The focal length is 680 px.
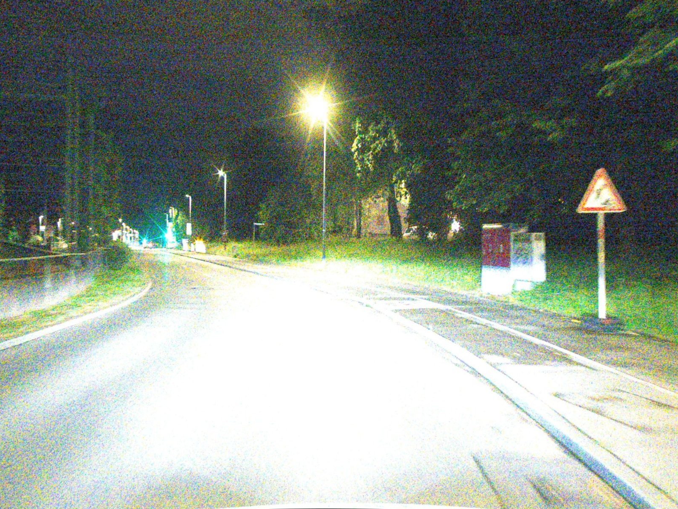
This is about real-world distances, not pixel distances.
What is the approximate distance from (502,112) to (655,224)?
13366mm

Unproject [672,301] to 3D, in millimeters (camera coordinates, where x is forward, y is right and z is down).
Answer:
(11863, 5705, 769)

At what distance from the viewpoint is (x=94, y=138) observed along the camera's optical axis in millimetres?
23341

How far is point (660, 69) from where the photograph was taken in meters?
12.9

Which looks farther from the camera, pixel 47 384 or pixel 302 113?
pixel 302 113

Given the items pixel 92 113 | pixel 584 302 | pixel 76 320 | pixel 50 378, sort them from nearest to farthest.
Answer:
pixel 50 378
pixel 76 320
pixel 584 302
pixel 92 113

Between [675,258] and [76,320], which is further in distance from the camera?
[675,258]

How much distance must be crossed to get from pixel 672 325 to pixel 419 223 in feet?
88.8

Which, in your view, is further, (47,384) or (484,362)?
(484,362)

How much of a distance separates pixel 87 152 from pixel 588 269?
16.2m

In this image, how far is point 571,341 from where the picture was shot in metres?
10.2

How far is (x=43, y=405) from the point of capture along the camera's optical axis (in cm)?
599

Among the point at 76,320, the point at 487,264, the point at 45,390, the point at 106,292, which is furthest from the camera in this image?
the point at 487,264

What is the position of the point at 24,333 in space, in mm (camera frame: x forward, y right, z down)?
(9709, -4507, 1073)

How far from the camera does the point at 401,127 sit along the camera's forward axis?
95.4ft

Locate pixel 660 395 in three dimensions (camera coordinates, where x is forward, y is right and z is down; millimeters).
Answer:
(6633, 3077, 1288)

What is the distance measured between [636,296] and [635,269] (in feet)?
9.96

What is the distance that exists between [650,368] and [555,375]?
126 centimetres

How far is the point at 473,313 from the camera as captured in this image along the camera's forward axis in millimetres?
14213

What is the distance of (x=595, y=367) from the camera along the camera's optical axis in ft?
26.5

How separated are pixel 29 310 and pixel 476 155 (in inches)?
492

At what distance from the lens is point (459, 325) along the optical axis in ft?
39.9

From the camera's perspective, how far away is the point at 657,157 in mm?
14735
